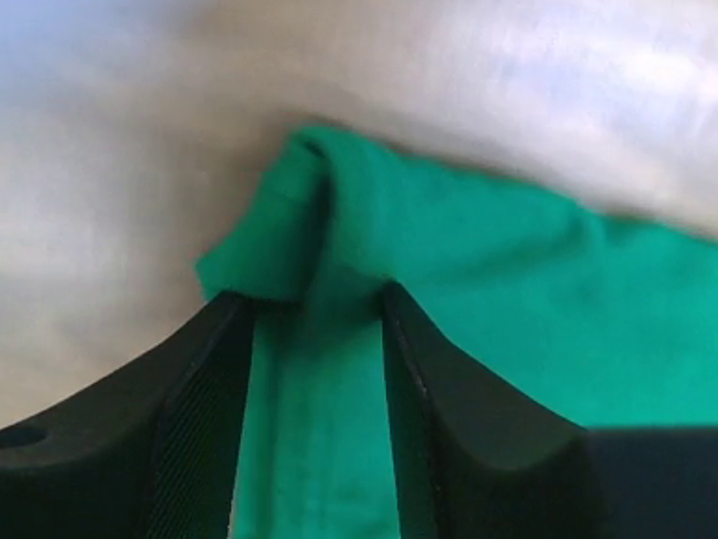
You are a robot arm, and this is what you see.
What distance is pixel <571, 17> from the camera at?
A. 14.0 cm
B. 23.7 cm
A
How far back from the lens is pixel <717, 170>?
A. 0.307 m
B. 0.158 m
B
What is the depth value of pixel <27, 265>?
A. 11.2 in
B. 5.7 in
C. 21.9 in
B
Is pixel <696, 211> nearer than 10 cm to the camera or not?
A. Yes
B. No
B
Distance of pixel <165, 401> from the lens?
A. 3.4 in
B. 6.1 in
A
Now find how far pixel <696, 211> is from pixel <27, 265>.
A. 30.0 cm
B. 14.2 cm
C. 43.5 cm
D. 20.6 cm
B
